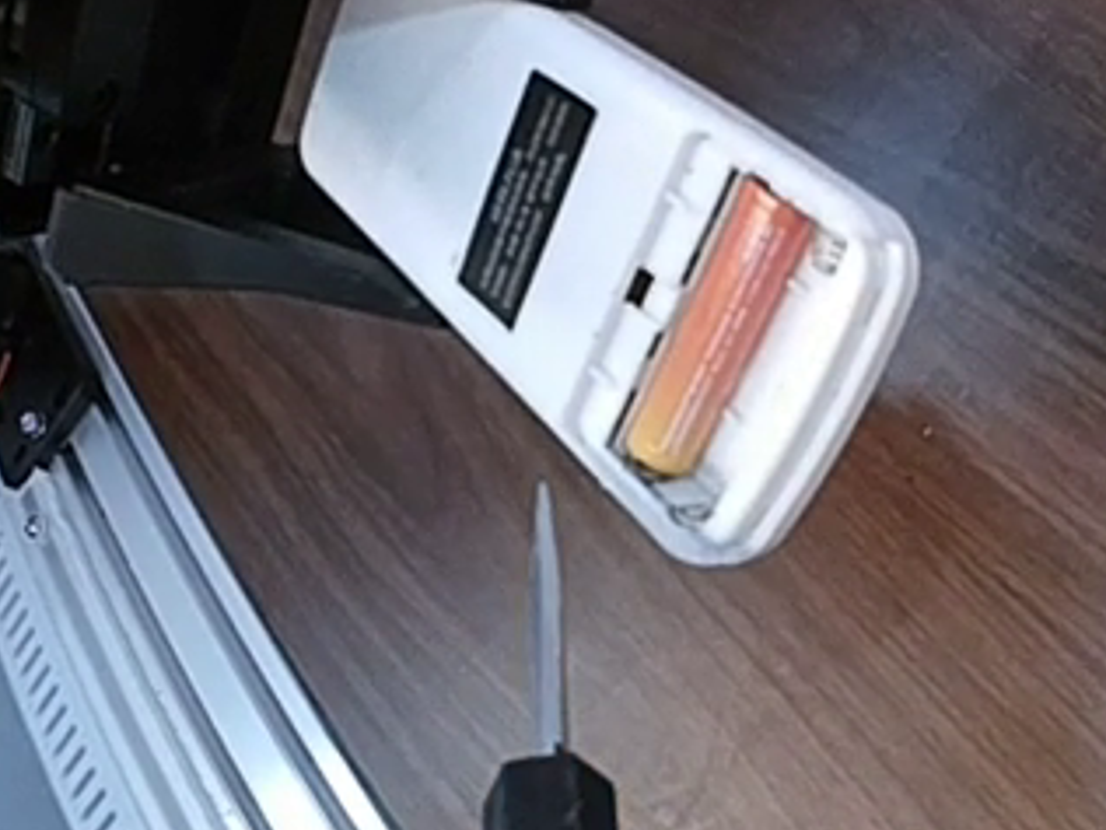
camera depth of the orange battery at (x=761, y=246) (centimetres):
14.7
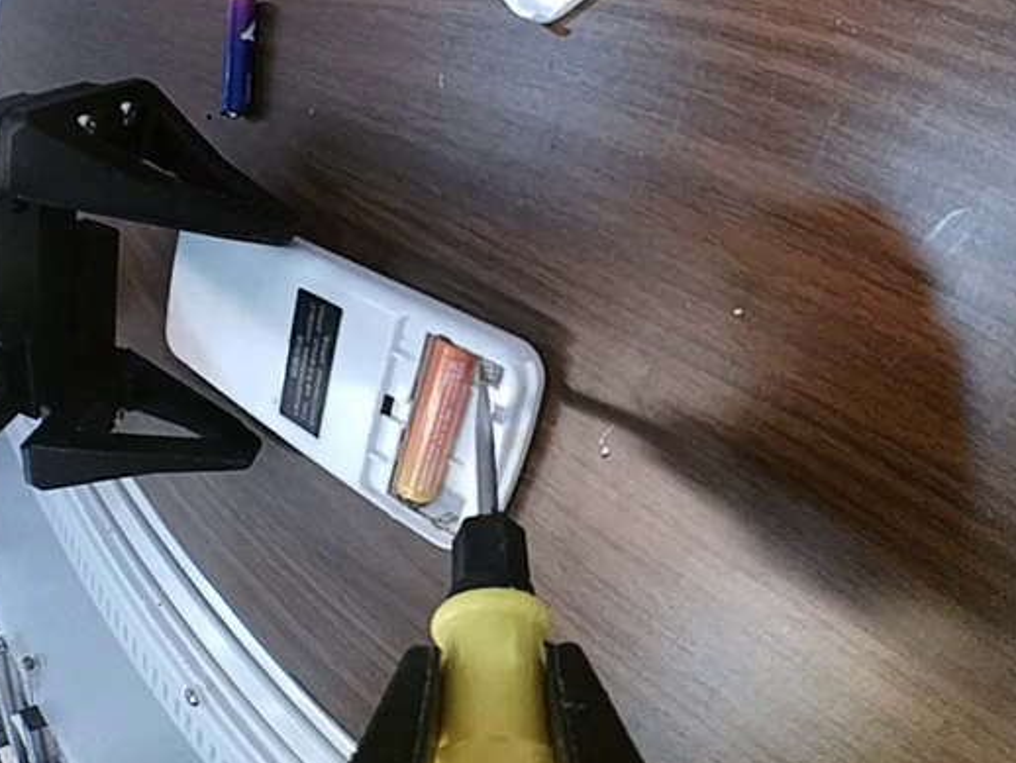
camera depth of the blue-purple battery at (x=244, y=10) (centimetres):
20.2
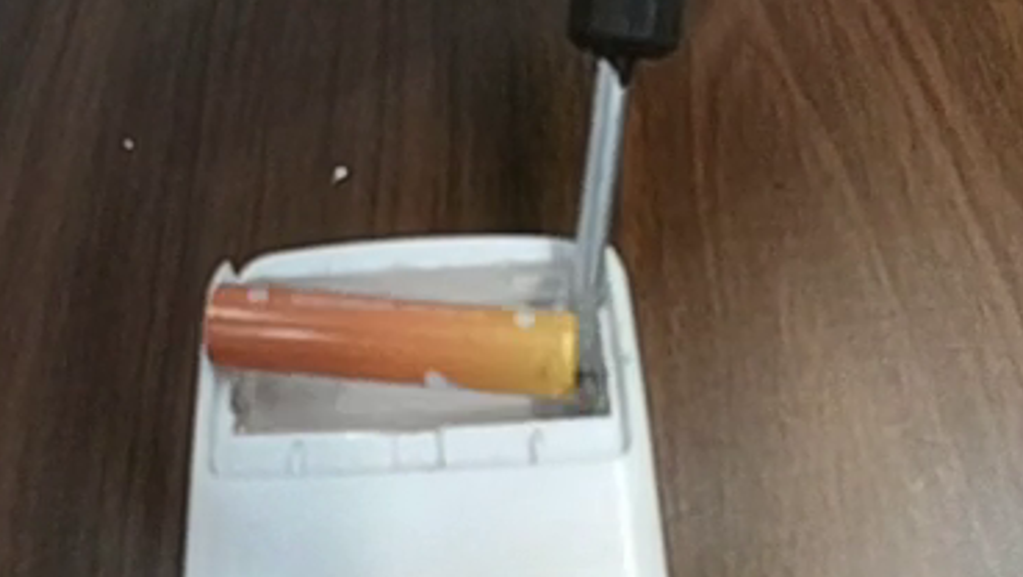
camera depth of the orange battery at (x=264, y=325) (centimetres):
10.7
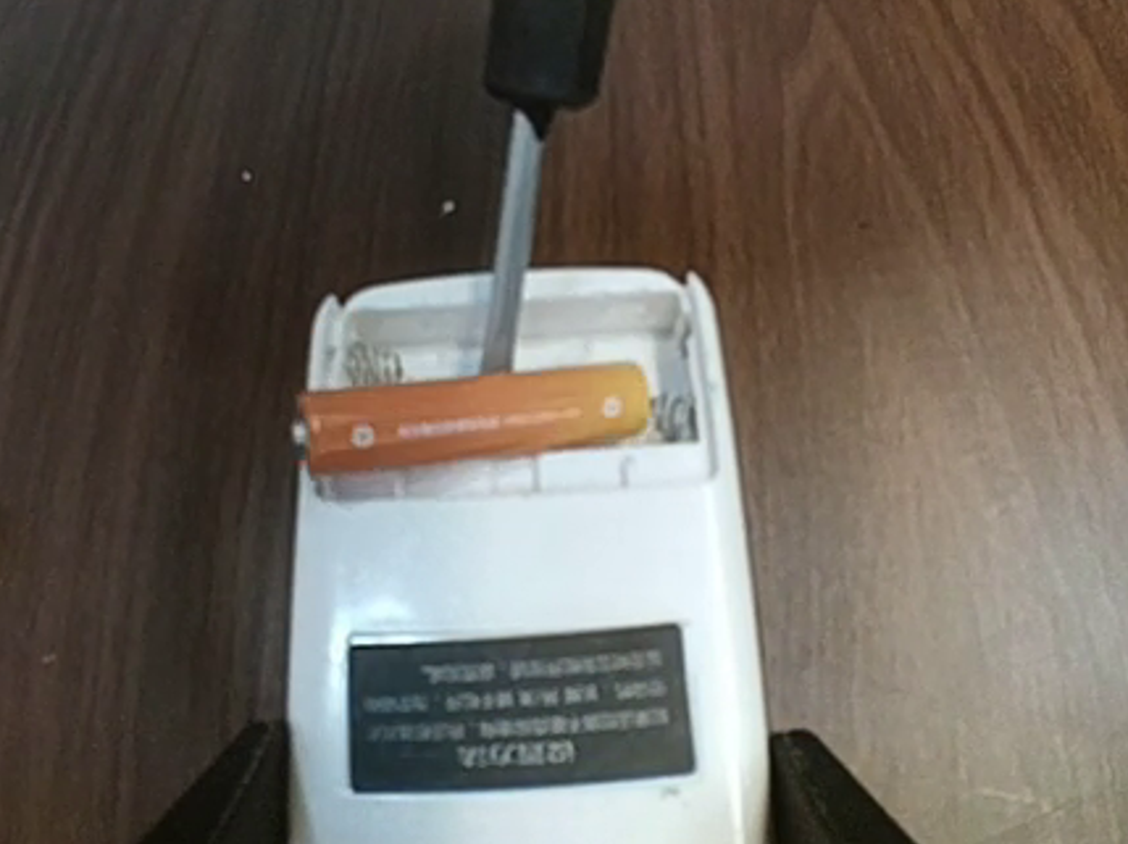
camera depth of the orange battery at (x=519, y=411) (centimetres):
10.3
